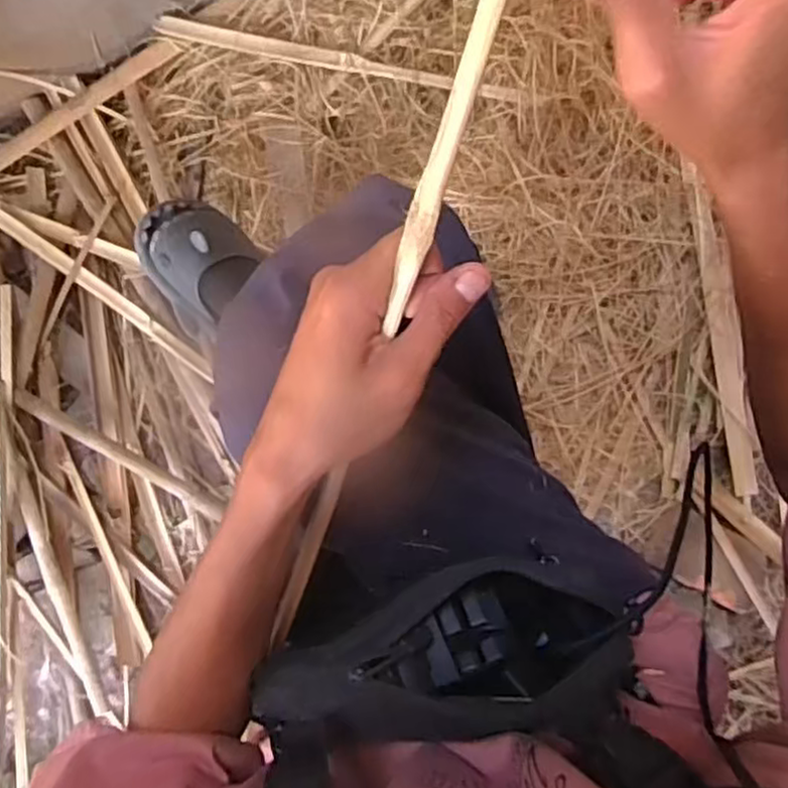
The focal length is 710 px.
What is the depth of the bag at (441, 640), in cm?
44.0
